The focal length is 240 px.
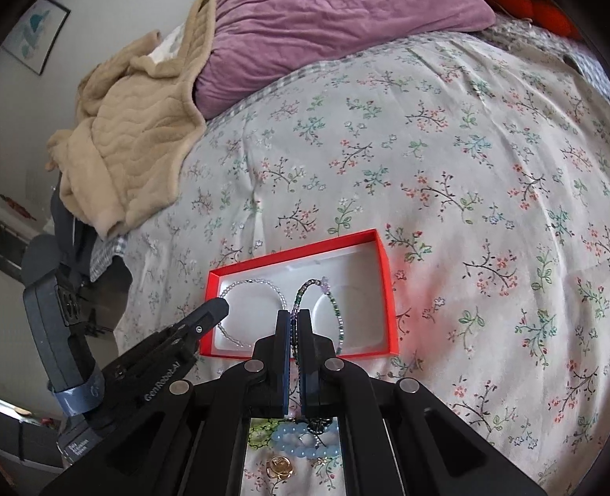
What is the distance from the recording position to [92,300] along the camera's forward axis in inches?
67.03

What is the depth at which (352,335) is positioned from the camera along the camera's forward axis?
17.3cm

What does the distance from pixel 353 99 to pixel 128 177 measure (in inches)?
25.51

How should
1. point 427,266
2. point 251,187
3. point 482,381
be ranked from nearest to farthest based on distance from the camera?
point 482,381 → point 427,266 → point 251,187

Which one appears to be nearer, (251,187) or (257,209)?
(257,209)

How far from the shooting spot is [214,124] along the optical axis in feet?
1.69

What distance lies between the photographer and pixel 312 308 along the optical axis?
0.20 m

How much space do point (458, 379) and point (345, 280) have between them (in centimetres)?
12.7

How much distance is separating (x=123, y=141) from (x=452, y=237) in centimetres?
87.3

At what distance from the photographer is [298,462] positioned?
16.6 centimetres

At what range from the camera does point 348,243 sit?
19.5cm

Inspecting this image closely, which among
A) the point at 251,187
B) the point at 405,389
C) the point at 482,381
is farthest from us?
the point at 251,187

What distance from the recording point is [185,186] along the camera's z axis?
436mm

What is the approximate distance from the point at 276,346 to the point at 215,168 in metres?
0.38

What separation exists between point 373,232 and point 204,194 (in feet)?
1.08

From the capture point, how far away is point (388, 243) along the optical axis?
0.23m

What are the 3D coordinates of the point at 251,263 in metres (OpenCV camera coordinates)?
(-0.051, 0.015, 0.231)

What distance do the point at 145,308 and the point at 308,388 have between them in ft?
1.62

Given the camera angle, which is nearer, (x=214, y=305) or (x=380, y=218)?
(x=214, y=305)

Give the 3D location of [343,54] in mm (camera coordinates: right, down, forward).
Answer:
(87, -415, 390)

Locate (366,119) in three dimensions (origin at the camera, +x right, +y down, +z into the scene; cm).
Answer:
(8.4, -17.2, 28.4)

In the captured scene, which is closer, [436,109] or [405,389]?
[405,389]

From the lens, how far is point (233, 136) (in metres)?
0.39
